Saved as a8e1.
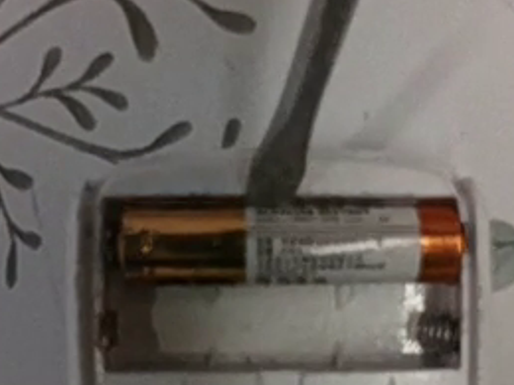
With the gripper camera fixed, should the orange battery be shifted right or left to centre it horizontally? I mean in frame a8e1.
Right.
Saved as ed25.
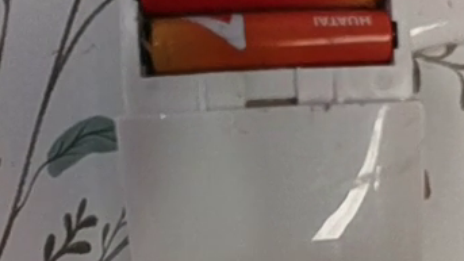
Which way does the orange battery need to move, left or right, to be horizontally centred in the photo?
Left.
